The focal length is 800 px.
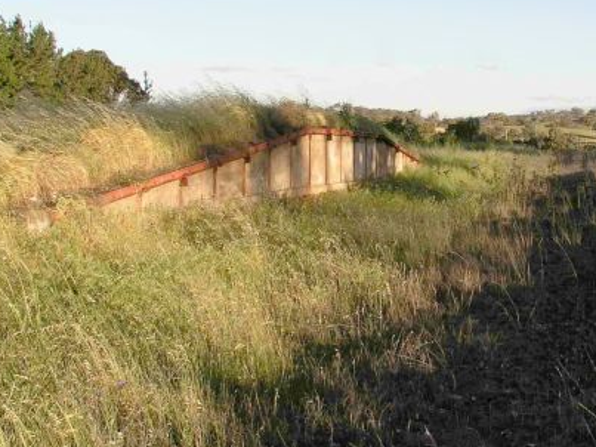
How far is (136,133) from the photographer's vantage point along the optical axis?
12.7 m

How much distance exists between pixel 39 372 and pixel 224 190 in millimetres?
8422

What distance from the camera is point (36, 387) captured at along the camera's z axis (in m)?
5.03

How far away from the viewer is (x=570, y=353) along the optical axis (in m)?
6.52

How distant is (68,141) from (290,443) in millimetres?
7989

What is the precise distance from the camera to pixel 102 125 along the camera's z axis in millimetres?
12607

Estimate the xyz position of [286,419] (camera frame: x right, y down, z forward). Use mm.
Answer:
(-71, 1289, 5370)

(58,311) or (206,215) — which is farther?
(206,215)

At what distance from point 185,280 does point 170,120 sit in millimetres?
7259

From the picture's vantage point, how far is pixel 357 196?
18.0m

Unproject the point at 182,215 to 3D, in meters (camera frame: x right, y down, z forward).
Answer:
(-1.62, -0.12, 11.49)

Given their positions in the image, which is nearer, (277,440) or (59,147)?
(277,440)

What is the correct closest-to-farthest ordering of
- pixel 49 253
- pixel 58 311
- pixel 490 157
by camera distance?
pixel 58 311 < pixel 49 253 < pixel 490 157

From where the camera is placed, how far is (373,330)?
7.18 meters

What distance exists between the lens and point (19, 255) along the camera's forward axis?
764cm

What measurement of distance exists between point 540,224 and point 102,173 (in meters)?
7.99

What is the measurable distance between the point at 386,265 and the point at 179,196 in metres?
4.19

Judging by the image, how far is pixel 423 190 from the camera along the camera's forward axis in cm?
2127

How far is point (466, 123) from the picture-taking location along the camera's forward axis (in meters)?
53.4

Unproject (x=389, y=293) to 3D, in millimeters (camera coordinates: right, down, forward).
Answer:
(921, 701, 7973)

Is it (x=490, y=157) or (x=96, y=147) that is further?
(x=490, y=157)

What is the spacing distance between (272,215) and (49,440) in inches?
336

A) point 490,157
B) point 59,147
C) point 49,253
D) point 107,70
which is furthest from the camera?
point 107,70
